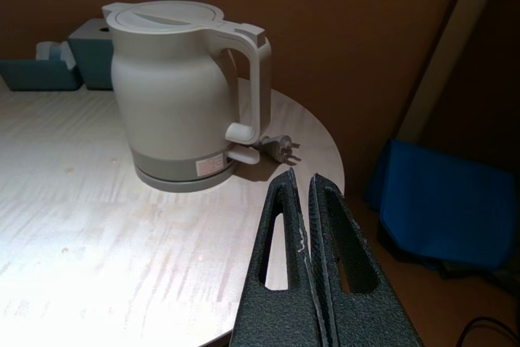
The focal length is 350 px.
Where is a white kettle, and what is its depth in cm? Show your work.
Location: (183, 92)
Edges: (119, 107), (270, 65)
Size in pixels = √((270 − 119)² + (107 − 65)²) = 157 px
Actual size ≈ 16.8 cm
Depth = focal length × actual size ÷ size in pixels = 350 × 16.8 ÷ 157 = 37.5 cm
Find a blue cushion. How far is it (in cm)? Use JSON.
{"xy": [446, 200], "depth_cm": 71.4}
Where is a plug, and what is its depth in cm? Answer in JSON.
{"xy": [277, 148], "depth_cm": 44.8}
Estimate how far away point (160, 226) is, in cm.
39.5
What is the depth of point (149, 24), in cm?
32.8
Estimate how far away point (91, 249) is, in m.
0.370
